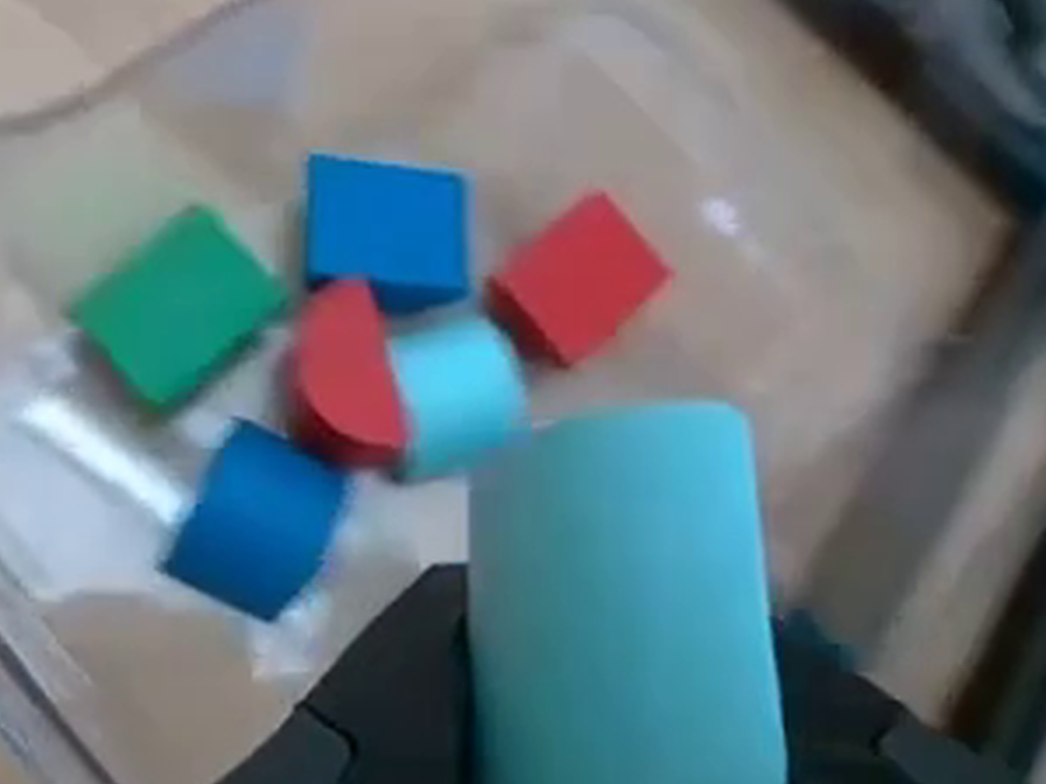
- If I want a cropped picture showing the green cube at pixel (187, 299) without the red block at pixel (582, 271), should I cut from the left or right side?
- Right.
- After the blue cube at pixel (390, 236) and the green cube at pixel (187, 299) trade places, the blue cube at pixel (390, 236) ends up on which side of where it started in the image, right or left?
- Left.
- If a person has spotted the red block at pixel (582, 271), is looking rightward in the picture the right advice for finding the blue cube at pixel (390, 236)?
- No.
